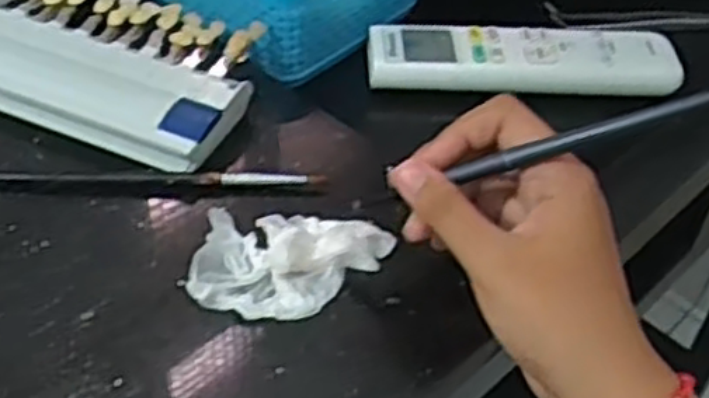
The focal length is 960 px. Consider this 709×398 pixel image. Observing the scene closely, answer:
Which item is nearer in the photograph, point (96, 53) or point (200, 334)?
point (200, 334)

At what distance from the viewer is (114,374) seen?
364 mm

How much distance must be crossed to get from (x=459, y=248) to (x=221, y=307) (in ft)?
0.330

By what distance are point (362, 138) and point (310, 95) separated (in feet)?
0.124

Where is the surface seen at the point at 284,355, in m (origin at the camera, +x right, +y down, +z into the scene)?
(-0.028, 0.062, 0.377)

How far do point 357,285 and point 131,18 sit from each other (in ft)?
0.645

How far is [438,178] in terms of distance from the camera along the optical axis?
14.54 inches

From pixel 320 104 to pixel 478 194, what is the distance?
0.547 ft

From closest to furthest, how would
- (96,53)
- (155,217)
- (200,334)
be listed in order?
1. (200,334)
2. (155,217)
3. (96,53)

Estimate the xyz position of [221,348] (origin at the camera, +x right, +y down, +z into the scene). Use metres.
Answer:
(-0.052, 0.058, 0.374)

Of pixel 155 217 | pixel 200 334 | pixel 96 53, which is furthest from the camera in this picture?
pixel 96 53

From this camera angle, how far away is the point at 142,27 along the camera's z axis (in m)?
0.490

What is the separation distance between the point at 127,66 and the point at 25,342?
0.503ft

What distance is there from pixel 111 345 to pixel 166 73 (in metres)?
0.149

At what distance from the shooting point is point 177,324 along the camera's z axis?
383 millimetres

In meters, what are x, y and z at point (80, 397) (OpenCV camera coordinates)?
(-0.102, 0.074, 0.357)

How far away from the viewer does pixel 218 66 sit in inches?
18.78

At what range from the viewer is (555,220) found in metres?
0.355

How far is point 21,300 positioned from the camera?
387mm

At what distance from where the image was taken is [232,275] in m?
0.397

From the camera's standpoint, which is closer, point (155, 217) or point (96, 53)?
point (155, 217)

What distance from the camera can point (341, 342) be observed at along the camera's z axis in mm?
385
